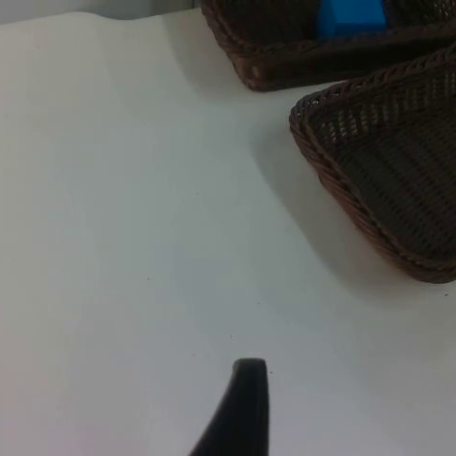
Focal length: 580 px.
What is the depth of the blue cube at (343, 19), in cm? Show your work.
True size ≈ 6.5 cm
Edges: (317, 19), (385, 19)
Size in pixels = 385 - 317 = 68 px
Depth = focal length · true size / size in pixels = 580 · 6.5 / 68 = 55.4 cm
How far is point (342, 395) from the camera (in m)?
0.418
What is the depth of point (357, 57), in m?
0.545
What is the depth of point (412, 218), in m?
0.489
